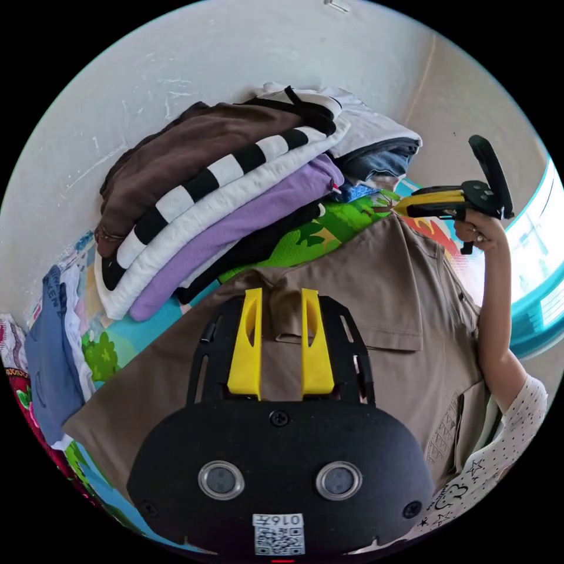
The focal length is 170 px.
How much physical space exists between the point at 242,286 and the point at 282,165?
180mm

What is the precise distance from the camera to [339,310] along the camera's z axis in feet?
0.324

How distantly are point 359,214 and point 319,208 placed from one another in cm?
11.5

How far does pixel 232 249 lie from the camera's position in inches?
8.83

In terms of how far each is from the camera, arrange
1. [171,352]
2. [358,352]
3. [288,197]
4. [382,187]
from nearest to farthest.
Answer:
[358,352], [171,352], [288,197], [382,187]

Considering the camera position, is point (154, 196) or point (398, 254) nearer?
point (154, 196)

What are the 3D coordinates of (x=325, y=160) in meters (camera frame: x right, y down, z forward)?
(0.077, -0.229, 0.242)

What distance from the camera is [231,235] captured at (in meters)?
0.196

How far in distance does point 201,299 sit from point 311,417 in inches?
8.82

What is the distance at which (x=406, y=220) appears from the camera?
1.135ft

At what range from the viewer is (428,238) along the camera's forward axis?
31.3 centimetres

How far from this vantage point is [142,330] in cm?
18.9

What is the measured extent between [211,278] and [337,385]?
0.714 ft

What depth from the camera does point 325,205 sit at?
1.111 feet

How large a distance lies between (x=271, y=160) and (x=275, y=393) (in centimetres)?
29.9

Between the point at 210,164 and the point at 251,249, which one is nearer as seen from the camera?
the point at 210,164

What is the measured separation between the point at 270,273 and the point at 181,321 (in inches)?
5.53

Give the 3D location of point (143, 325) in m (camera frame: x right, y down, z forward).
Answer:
(-0.212, 0.058, 0.193)

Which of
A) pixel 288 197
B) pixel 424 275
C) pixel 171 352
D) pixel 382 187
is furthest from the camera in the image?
pixel 382 187

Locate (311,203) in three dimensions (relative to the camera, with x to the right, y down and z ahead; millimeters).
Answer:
(47, -143, 261)

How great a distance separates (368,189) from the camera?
34.0cm

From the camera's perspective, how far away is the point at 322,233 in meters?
0.299

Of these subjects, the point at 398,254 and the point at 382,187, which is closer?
the point at 398,254
